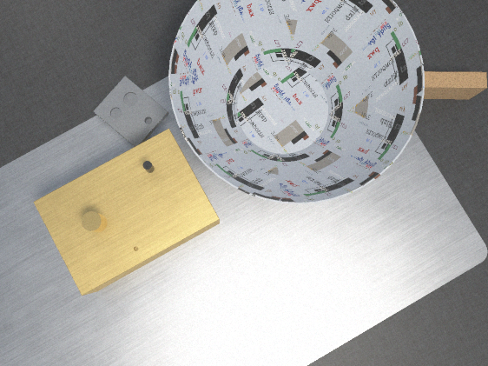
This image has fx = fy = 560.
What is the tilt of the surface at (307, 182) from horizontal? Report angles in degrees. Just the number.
60
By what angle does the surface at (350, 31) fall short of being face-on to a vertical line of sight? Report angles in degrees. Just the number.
59
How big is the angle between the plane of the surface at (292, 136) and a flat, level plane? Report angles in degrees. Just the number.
0
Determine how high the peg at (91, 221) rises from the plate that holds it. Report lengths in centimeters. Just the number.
3
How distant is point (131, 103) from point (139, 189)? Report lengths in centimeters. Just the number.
13
